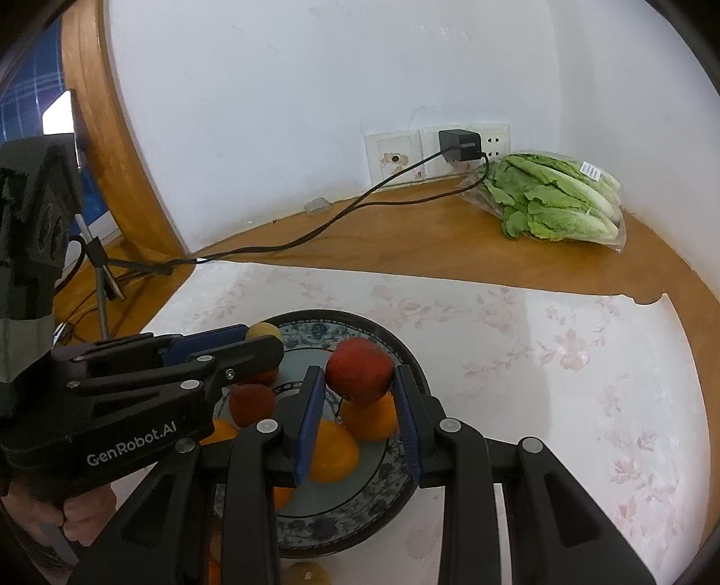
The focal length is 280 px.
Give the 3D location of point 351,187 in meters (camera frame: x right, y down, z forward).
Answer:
(-0.014, -0.178, 0.406)

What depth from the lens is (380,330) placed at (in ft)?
0.624

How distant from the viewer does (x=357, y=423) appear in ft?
0.441

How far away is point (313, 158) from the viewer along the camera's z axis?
36.5cm

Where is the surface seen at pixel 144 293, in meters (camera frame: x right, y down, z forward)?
(-0.352, -0.015, 0.351)

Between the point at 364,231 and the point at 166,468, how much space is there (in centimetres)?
31.7

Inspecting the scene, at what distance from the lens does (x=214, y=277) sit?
31.8cm

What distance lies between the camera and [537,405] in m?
0.143

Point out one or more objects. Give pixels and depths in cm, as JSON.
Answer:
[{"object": "red apple", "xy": [357, 376], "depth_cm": 11.2}]

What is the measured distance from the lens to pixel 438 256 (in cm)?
27.6

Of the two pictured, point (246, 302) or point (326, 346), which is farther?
point (246, 302)

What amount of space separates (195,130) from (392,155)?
0.974ft

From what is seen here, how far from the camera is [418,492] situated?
0.410 feet

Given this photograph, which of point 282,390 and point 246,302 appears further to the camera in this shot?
point 246,302

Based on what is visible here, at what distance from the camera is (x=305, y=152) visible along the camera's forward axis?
0.357 m

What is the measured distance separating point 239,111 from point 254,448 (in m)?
0.401

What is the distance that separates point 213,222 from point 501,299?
0.414 meters

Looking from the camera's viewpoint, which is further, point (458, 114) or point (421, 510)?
point (458, 114)
